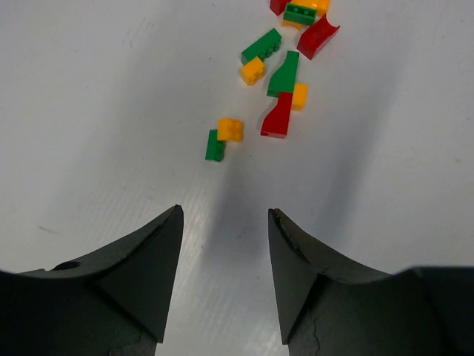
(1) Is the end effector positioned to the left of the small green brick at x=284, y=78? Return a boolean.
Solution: True
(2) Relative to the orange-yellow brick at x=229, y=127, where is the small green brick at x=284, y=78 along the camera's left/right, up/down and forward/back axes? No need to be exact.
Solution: Right: 40 millimeters, up: 37 millimeters and back: 1 millimeter
